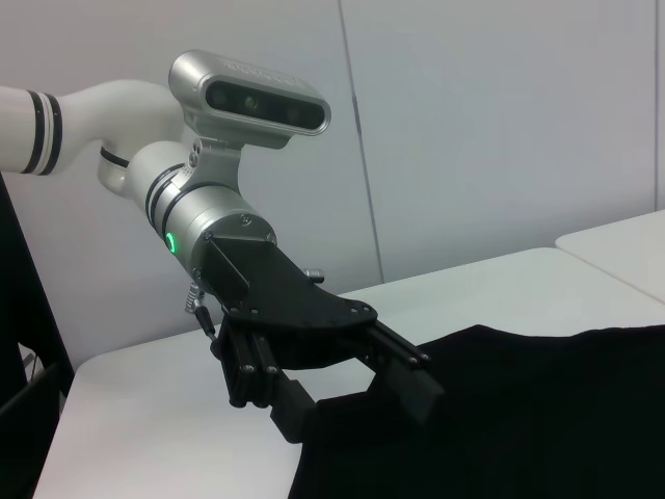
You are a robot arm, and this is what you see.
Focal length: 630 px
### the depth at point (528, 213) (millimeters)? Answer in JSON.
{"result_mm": 886}

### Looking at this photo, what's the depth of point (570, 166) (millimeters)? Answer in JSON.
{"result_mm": 869}

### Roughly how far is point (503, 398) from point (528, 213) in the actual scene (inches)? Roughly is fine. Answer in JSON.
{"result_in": 17}

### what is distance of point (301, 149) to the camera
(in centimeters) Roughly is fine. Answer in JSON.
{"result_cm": 81}

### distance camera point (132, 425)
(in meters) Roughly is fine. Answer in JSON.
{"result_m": 0.59}

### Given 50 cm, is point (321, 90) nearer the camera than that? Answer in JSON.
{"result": false}

